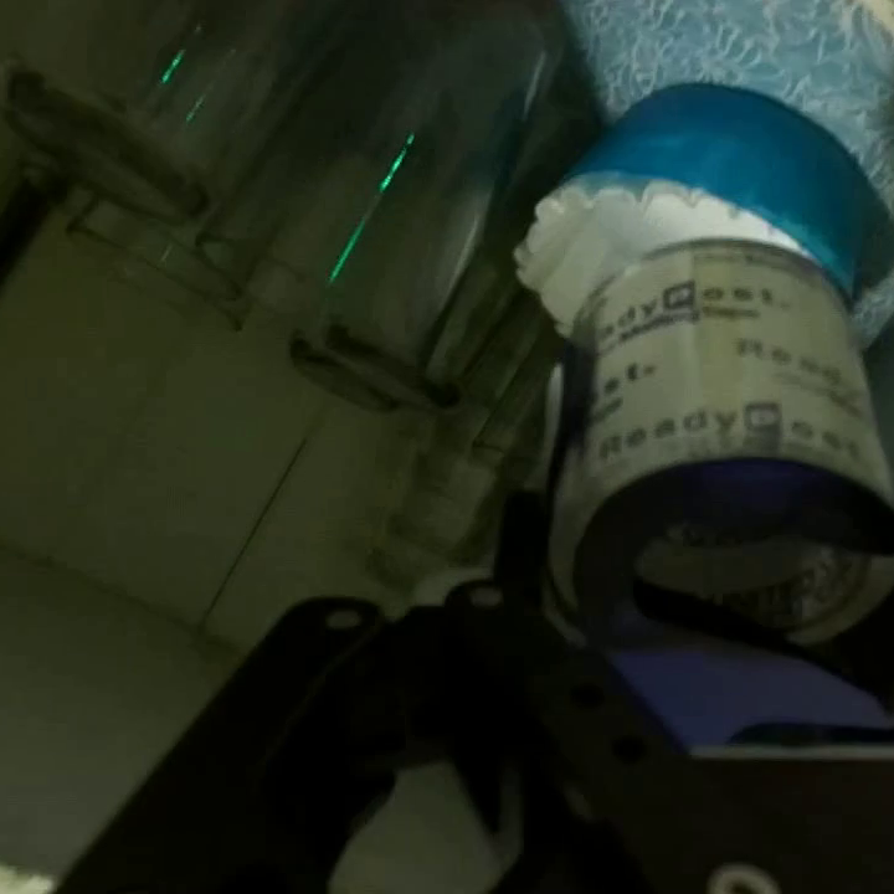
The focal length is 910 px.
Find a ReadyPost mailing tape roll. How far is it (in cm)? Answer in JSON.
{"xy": [728, 519], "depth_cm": 13.5}
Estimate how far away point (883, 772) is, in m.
0.09
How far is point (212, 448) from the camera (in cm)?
46.5
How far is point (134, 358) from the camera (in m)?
0.45
